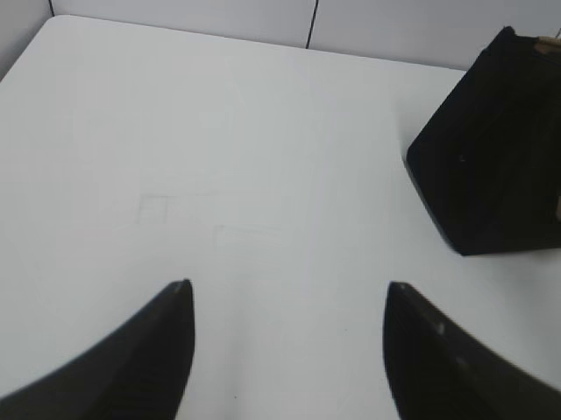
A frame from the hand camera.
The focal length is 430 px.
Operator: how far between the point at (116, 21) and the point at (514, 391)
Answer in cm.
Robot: 80.0 cm
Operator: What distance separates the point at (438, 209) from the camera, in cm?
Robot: 48.0 cm
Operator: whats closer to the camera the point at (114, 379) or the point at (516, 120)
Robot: The point at (114, 379)
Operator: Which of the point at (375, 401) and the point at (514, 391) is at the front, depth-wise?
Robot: The point at (514, 391)
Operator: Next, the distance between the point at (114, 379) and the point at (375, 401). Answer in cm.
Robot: 32.5 cm
